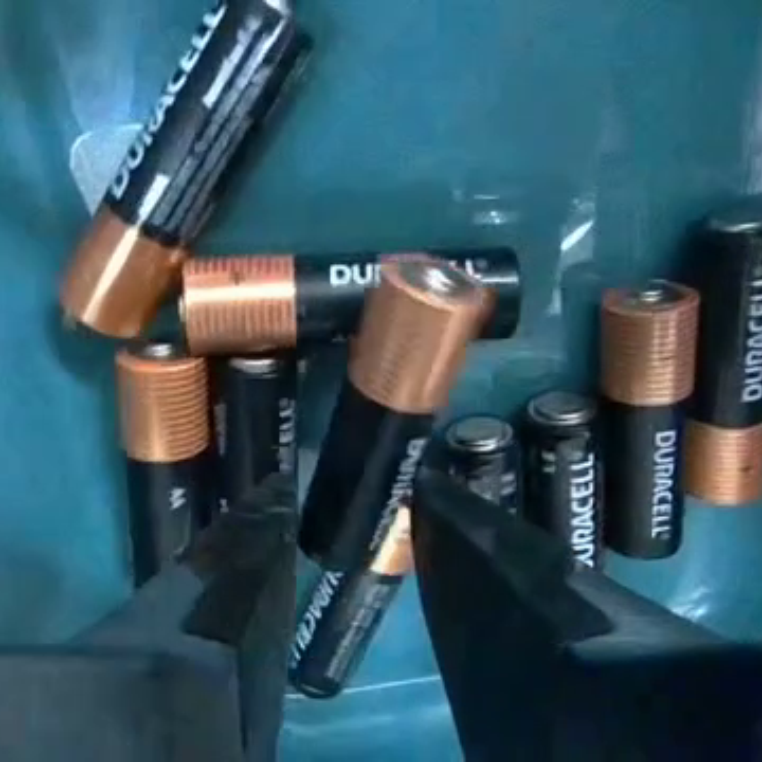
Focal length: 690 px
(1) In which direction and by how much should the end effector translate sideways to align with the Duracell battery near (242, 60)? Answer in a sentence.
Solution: The lateral offset of the Duracell battery near (242, 60) from the gripper fingertips is 17 millimeters left.
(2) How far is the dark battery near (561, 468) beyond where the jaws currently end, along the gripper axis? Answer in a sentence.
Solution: The remaining forward travel before the fingers are even with the dark battery near (561, 468) is 7 millimeters.
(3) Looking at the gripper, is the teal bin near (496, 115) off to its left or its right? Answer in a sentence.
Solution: To bring the tool in line with the teal bin near (496, 115), nudge it right.
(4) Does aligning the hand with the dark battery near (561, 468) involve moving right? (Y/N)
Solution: Y.
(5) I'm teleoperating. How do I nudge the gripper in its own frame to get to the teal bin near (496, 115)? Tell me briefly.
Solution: Move 19 millimeters right, 59 millimeters up and 13 millimeters forward.
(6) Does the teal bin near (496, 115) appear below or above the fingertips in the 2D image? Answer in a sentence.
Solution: In the 2D image, the teal bin near (496, 115) is above the fingertips.
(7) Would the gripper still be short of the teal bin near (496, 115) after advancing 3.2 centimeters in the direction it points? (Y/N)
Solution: N.
